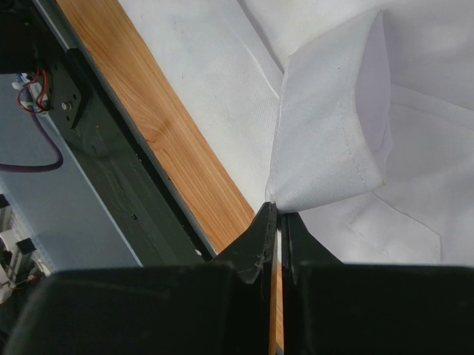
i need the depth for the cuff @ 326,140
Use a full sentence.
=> The cuff @ 326,140 lies at roughly 122 millimeters from the camera.
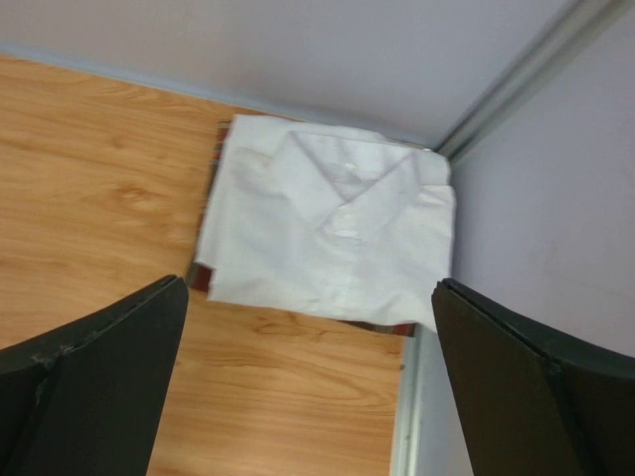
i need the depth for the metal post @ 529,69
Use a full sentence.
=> The metal post @ 529,69 lies at roughly 421 millimeters from the camera.
